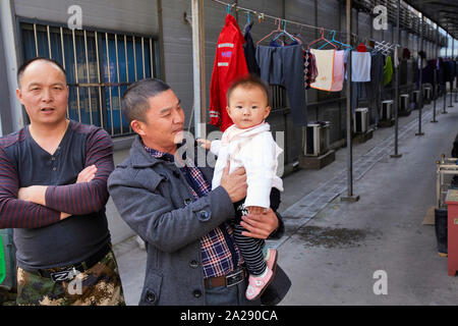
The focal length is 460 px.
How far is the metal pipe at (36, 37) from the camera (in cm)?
430.3
